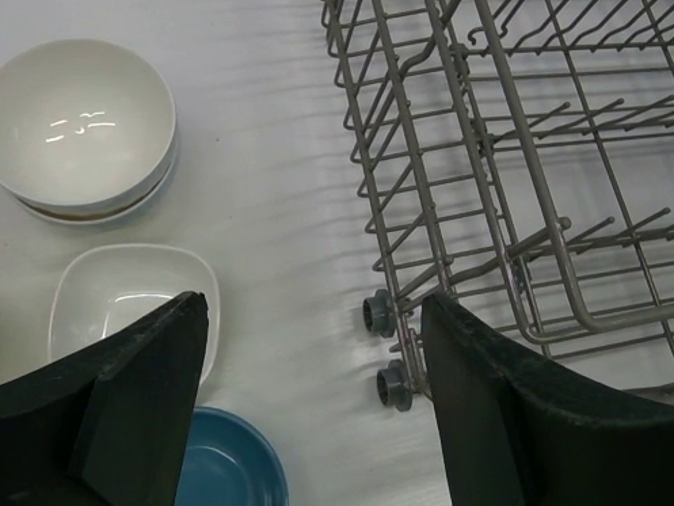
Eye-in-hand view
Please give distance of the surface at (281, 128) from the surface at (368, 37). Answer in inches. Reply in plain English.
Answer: The surface at (281, 128) and the surface at (368, 37) sit about 4.4 in from each other.
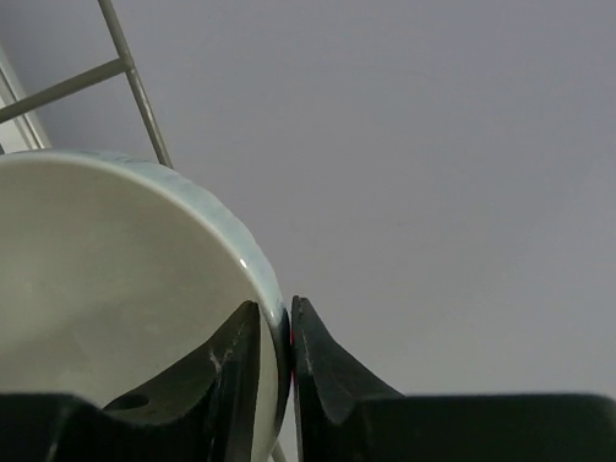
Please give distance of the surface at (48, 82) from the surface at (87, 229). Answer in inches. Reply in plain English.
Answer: The surface at (48, 82) and the surface at (87, 229) sit about 10.9 in from each other.
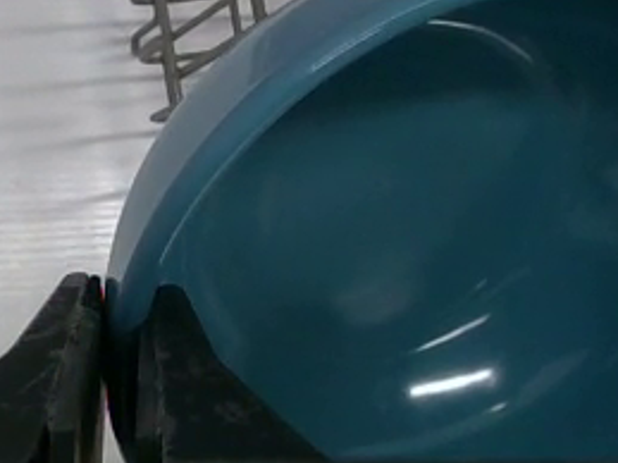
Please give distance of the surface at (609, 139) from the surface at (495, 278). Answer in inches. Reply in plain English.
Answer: The surface at (609, 139) and the surface at (495, 278) sit about 1.3 in from each other.
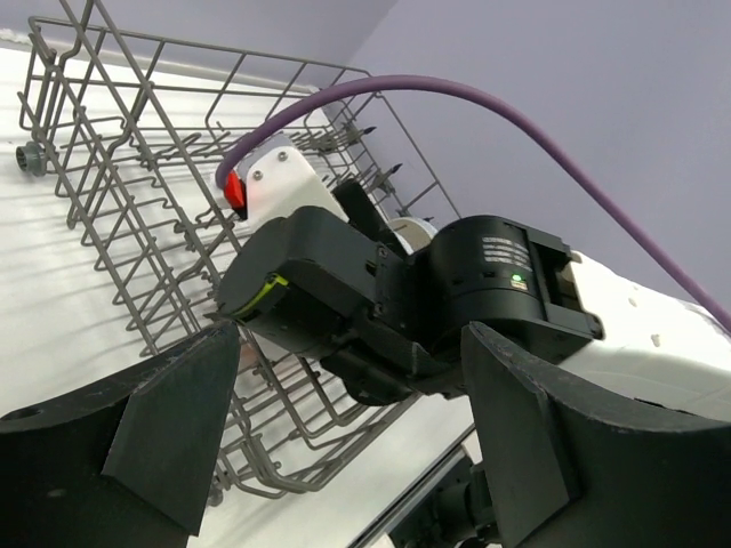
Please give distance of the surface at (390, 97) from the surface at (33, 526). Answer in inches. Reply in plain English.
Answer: The surface at (390, 97) and the surface at (33, 526) sit about 35.6 in from each other.
